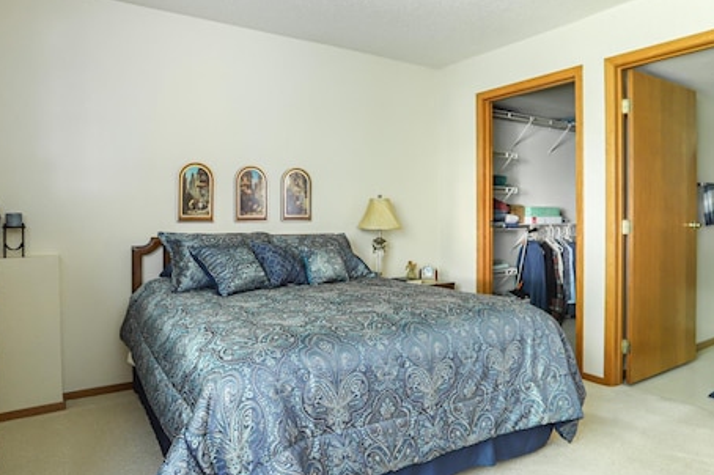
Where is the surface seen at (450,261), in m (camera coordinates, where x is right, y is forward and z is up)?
(0.87, 4.71, -0.22)

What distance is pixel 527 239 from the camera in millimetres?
5111

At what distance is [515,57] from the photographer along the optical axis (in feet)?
13.2

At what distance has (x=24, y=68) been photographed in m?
3.17

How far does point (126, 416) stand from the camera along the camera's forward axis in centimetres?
302

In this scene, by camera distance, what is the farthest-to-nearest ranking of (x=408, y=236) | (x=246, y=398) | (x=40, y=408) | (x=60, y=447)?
(x=408, y=236)
(x=40, y=408)
(x=60, y=447)
(x=246, y=398)

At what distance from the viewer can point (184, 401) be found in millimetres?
1787

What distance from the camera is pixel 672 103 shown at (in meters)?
3.70

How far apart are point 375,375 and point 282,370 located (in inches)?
13.7

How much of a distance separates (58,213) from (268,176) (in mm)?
1371

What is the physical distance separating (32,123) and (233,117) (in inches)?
48.1

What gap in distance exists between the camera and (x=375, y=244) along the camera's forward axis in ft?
14.3

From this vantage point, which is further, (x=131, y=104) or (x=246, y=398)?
(x=131, y=104)

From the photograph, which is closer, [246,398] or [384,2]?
[246,398]

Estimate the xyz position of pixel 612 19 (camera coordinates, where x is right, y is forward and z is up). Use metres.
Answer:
(1.69, 3.34, 1.44)

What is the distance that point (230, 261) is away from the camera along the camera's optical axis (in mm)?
3070

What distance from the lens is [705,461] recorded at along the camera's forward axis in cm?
229

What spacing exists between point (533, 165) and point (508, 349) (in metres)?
3.62

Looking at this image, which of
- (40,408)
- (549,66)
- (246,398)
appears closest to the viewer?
(246,398)

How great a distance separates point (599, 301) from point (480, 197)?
54.2 inches

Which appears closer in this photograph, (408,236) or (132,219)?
(132,219)

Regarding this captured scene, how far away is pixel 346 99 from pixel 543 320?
263 centimetres

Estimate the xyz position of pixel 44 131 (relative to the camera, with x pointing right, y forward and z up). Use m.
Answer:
(-1.87, 3.22, 0.64)
